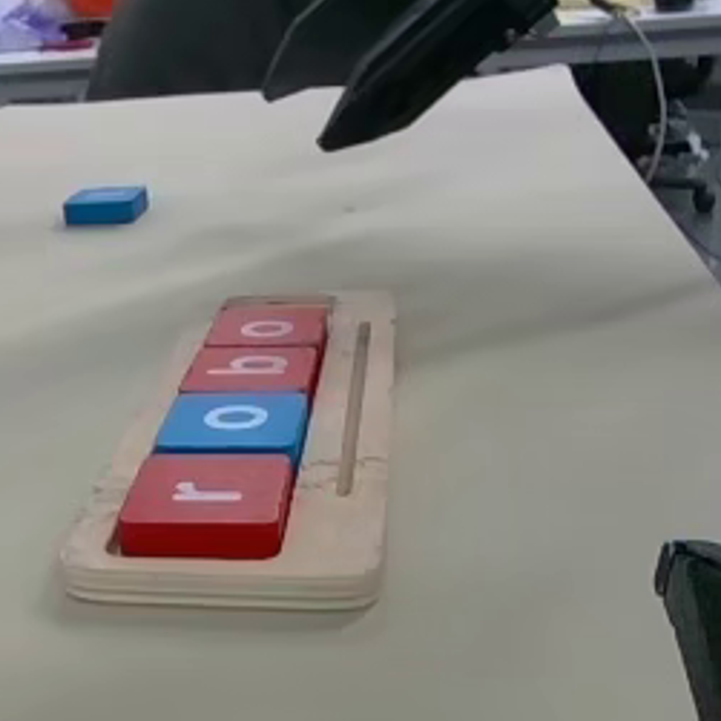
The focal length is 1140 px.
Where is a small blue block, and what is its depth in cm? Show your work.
Pixel: (99, 205)
Endpoints: (64, 206), (147, 206)
Size in pixels = 147 − 64 = 83 px
Real size ≈ 3.4 cm
Depth = focal length × real size ÷ size in pixels = 1140 × 3.4 ÷ 83 = 46.7 cm
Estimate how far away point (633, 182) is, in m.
0.444
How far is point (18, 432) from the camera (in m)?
0.279
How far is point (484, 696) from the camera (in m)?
0.173
